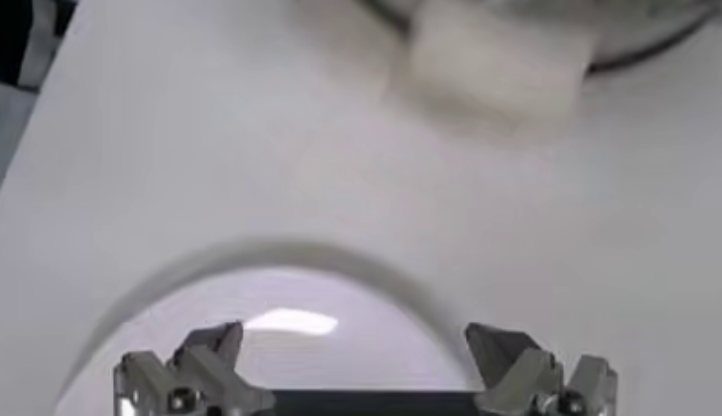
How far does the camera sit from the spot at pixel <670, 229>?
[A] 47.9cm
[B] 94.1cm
[A]
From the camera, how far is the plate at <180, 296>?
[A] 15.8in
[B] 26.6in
[A]
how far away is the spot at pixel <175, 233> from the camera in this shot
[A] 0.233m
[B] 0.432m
[B]
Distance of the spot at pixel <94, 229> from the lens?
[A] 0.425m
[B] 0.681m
[A]
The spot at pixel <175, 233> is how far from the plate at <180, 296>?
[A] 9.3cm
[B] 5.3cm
[B]
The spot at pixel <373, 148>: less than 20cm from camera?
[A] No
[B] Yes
[A]
